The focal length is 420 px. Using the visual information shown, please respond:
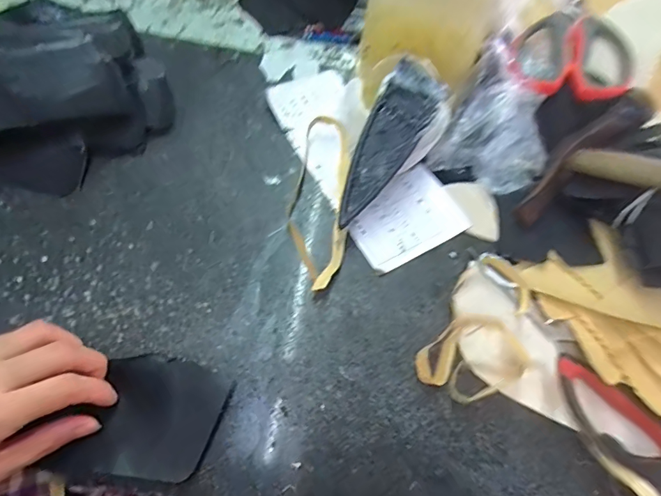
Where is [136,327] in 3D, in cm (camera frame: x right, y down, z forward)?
(-14.1, 5.8, 30.4)

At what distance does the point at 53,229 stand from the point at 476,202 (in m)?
0.350

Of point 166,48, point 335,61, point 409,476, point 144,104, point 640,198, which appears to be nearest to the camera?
point 409,476

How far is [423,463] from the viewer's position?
0.902ft

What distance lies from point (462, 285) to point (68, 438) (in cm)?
28.1

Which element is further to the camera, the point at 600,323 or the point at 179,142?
the point at 179,142

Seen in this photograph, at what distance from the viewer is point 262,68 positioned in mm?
422

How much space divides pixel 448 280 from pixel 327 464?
0.527ft

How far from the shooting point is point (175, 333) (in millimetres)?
304

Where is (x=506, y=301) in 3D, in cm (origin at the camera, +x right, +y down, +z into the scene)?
(13.8, 4.2, 32.6)

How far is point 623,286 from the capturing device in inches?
12.24

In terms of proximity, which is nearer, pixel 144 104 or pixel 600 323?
pixel 600 323

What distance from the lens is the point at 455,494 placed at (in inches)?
10.53

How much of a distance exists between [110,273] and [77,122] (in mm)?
132

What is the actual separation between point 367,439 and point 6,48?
0.416m

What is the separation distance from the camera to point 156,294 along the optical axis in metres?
0.317

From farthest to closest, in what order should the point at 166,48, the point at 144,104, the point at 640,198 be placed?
the point at 166,48, the point at 144,104, the point at 640,198

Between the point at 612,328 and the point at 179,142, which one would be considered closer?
the point at 612,328

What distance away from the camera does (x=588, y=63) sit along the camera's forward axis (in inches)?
14.59

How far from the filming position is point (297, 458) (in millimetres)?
273

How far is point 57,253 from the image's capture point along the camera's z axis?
326 mm

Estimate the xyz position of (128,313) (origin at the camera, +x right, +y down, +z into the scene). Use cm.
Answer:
(-14.9, 4.8, 30.8)

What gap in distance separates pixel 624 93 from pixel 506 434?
28.9 cm
